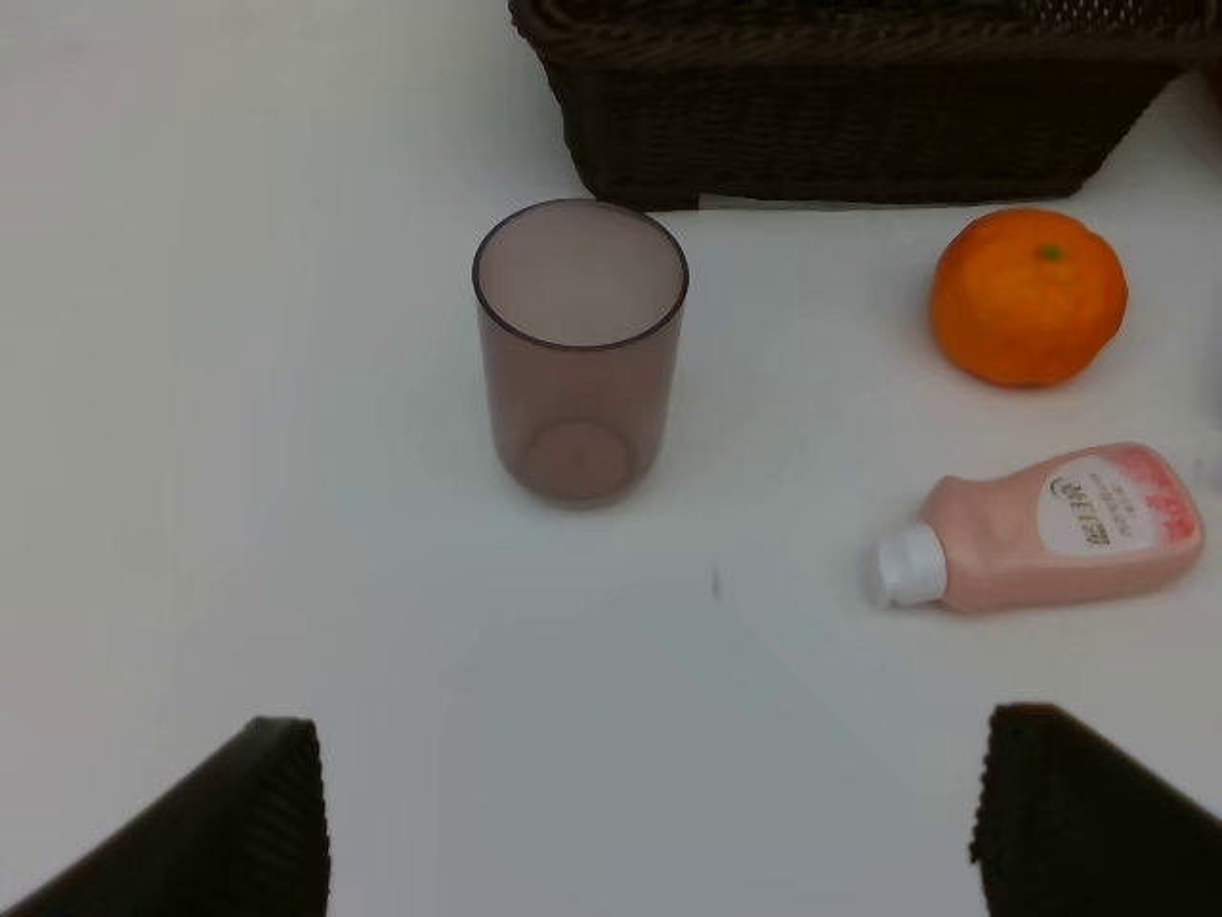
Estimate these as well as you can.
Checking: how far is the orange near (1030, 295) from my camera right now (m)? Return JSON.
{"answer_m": 0.453}
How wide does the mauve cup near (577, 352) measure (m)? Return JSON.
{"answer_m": 0.066}
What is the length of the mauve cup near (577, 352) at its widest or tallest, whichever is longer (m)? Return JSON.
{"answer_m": 0.110}
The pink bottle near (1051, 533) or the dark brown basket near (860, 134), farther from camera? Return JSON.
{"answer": "dark brown basket"}
